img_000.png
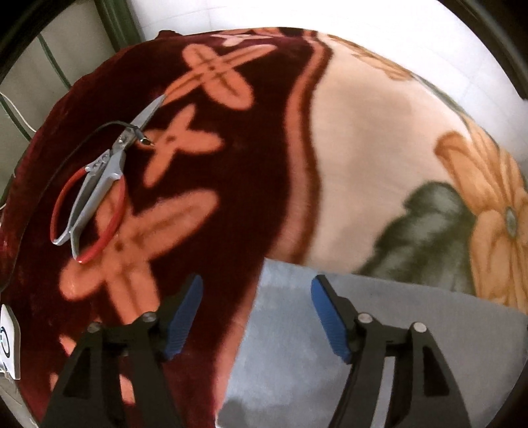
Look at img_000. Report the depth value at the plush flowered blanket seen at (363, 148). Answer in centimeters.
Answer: 16.7 centimetres
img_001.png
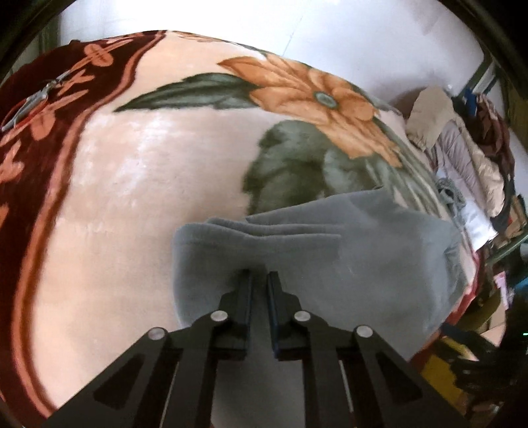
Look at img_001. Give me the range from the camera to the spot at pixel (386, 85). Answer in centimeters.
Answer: 62.5 centimetres
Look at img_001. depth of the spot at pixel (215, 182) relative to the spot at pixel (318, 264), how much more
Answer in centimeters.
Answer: 2.6 centimetres
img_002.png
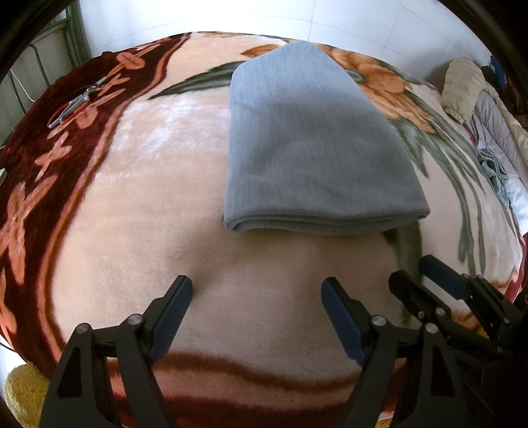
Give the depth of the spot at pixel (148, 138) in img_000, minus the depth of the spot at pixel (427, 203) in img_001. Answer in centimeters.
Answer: -12.8 centimetres
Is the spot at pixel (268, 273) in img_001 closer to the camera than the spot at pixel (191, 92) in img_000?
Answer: yep
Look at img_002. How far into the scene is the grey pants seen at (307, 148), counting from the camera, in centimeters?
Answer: 13.7 centimetres
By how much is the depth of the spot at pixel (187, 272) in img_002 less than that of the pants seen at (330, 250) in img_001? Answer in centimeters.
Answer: 2.3 centimetres
